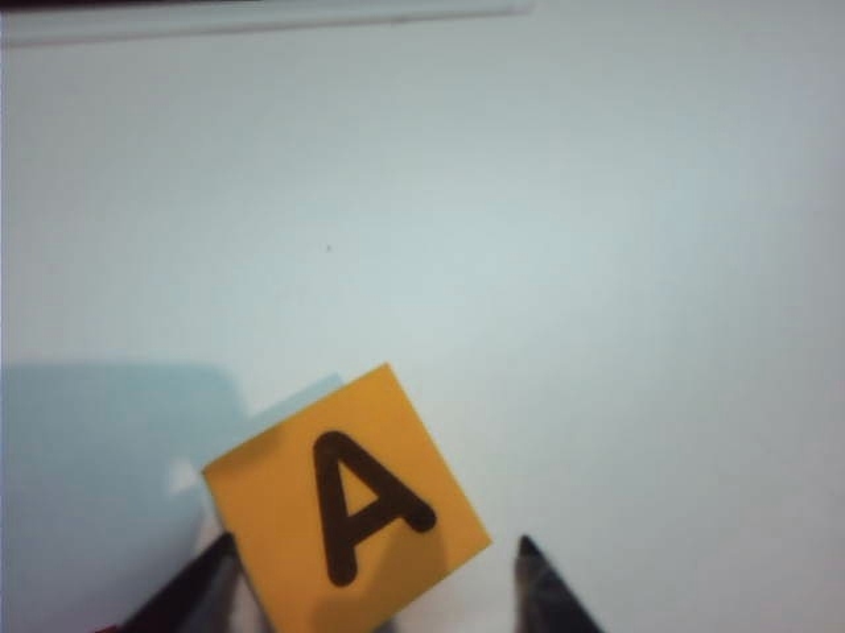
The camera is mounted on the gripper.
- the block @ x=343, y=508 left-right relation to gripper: Left.
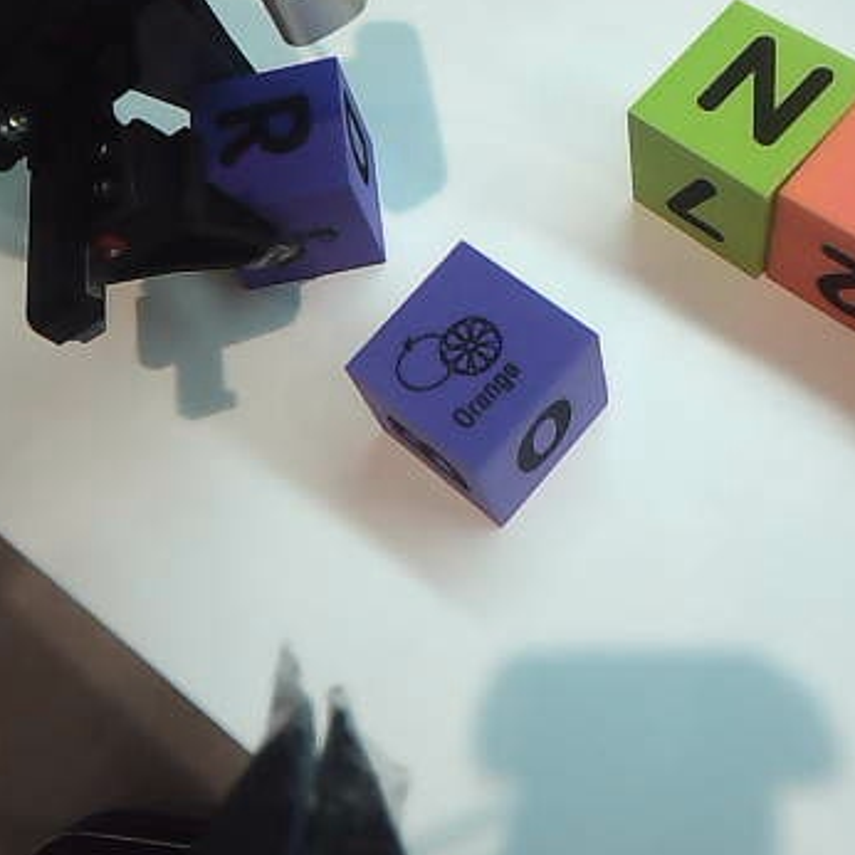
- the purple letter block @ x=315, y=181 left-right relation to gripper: Left.
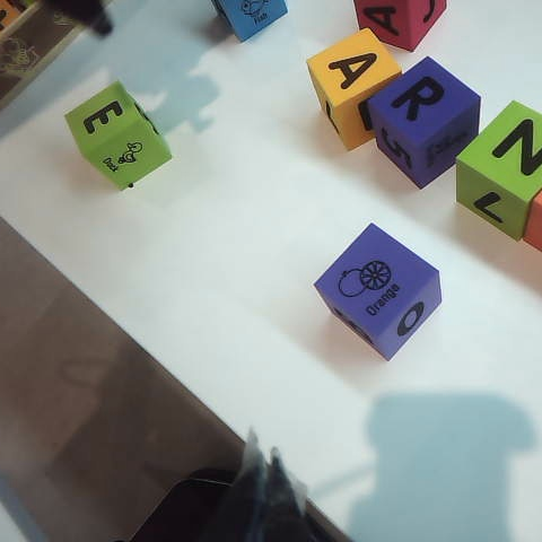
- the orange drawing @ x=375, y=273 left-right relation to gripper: Right.
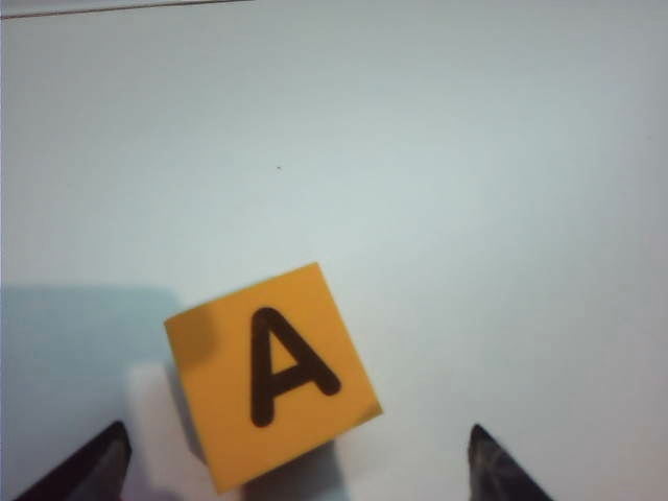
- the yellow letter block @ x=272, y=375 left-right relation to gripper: Left.
